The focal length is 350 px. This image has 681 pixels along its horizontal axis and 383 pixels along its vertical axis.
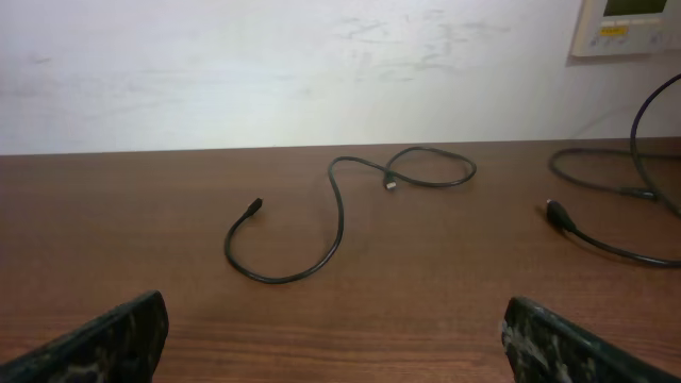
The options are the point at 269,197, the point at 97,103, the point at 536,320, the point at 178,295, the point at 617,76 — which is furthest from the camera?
the point at 97,103

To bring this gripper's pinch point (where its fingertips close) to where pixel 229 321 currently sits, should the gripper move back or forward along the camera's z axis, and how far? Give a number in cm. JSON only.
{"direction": "forward", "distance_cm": 20.8}

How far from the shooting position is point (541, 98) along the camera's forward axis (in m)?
0.564

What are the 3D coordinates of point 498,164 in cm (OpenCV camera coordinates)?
(24.8, -3.9, 52.9)

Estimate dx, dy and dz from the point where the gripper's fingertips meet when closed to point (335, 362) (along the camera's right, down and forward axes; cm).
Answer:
(-0.1, 9.7, 16.9)

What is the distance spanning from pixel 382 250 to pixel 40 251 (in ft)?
1.318

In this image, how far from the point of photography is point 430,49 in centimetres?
53.7

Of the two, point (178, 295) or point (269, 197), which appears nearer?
point (178, 295)

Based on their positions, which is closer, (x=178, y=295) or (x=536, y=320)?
(x=536, y=320)

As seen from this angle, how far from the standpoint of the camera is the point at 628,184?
46.0 cm

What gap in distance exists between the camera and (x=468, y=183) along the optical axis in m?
0.487

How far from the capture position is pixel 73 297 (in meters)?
0.339

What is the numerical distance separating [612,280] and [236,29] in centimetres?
57.7

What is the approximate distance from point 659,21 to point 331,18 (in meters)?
0.472

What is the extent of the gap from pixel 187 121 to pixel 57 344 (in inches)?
24.24

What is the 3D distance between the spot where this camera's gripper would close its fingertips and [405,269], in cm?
26.5

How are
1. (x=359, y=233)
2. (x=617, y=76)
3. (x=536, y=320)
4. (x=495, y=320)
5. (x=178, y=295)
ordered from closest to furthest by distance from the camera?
1. (x=536, y=320)
2. (x=495, y=320)
3. (x=178, y=295)
4. (x=359, y=233)
5. (x=617, y=76)

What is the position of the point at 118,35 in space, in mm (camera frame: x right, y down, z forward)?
(-354, -250, 553)

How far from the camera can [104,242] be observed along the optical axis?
415 millimetres

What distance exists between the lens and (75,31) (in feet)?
1.817

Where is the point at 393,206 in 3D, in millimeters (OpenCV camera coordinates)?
(72, 22, 446)

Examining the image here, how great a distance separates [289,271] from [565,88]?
0.526m

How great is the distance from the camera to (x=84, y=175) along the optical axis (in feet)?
1.913

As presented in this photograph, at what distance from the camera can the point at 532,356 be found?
0.083 m

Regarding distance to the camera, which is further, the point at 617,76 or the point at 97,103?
the point at 97,103

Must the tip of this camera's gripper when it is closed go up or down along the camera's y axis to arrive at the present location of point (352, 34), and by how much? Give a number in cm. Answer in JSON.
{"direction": "up", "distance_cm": 27.5}

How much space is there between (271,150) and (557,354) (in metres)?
0.583
